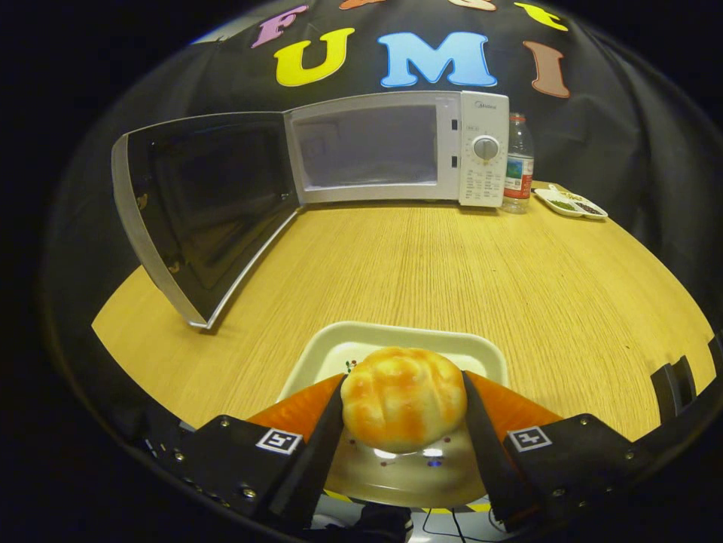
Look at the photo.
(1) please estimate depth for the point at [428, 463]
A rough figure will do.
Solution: 10cm
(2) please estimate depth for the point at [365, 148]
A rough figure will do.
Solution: 36cm
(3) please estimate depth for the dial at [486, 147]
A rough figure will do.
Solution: 30cm
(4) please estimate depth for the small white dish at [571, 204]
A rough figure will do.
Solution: 38cm
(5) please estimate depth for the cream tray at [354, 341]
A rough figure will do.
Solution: 20cm
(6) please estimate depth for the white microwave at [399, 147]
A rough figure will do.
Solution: 34cm
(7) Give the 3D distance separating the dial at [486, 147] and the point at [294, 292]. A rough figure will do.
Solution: 36cm
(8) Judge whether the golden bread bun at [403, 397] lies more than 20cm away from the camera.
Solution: No
